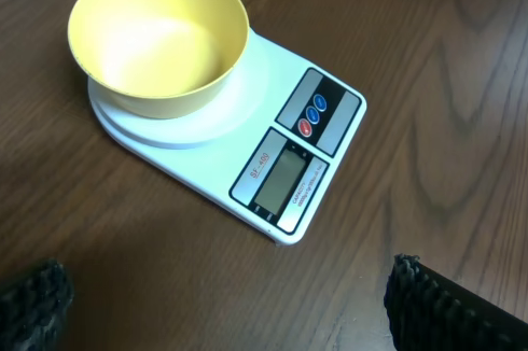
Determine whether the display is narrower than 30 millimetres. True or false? True
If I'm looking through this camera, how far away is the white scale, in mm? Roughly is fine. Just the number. 266
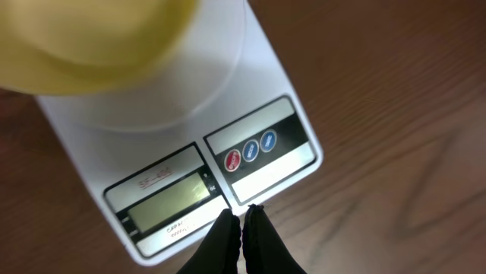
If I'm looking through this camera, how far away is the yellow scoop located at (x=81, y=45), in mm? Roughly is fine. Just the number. 139
